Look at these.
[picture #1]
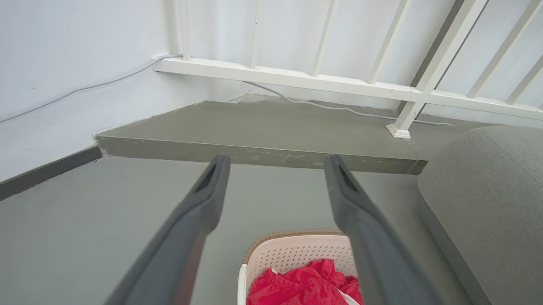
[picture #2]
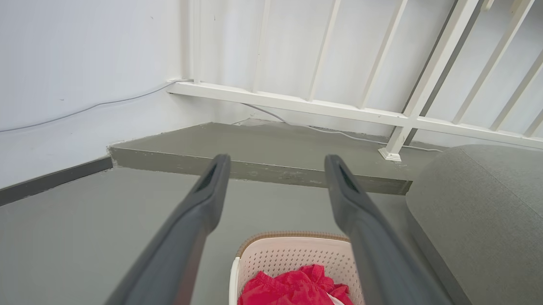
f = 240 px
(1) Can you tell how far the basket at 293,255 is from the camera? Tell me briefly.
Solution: Roughly 52.2cm from the viewpoint.
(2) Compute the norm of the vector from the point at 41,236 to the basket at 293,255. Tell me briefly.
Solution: About 59.7cm.
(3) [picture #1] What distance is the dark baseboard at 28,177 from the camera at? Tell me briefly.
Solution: About 56.6cm from the camera.
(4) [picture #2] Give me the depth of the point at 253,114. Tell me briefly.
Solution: 106.7cm, roughly.
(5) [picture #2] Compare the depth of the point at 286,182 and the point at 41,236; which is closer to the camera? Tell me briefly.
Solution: Pretty sure it's the point at 41,236.
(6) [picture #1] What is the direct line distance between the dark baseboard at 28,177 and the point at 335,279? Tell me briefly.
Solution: I get 78.5cm.
